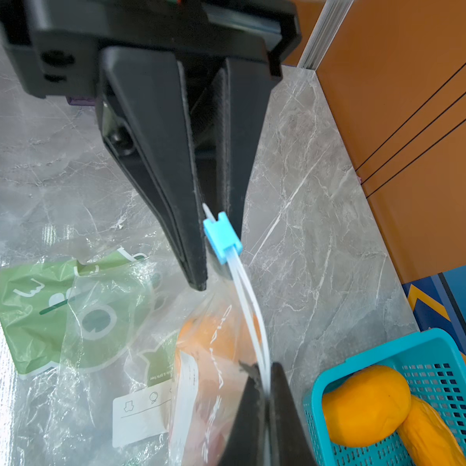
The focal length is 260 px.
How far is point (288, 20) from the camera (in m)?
0.108
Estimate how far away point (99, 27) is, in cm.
6.8
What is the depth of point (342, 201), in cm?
57.9
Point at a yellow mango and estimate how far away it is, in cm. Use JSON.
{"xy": [429, 441], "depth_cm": 36.5}
